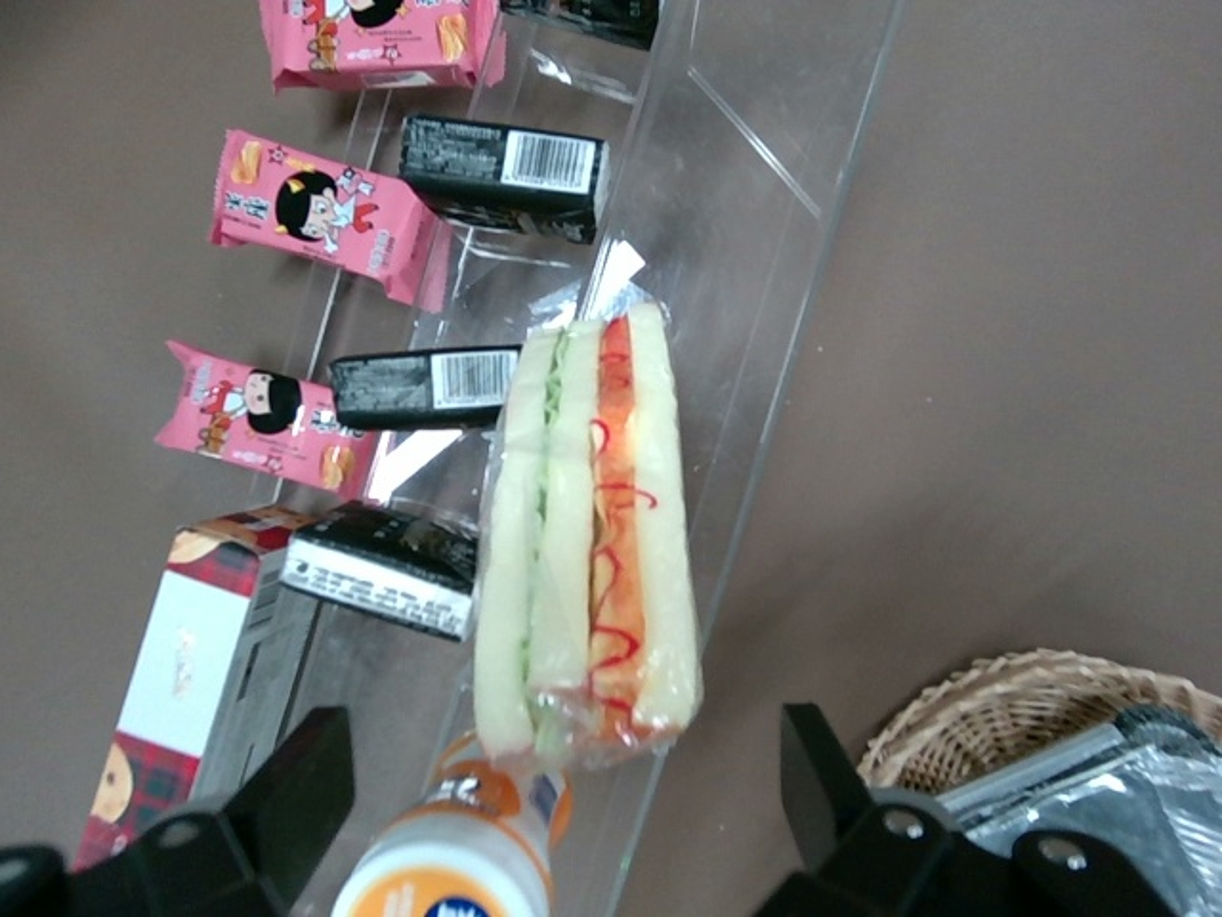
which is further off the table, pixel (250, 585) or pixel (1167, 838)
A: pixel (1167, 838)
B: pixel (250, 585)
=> B
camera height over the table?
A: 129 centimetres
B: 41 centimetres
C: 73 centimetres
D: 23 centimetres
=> B
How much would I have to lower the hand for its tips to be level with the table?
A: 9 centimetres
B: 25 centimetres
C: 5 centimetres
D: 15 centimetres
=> B
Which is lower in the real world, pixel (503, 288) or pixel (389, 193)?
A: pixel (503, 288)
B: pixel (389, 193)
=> A
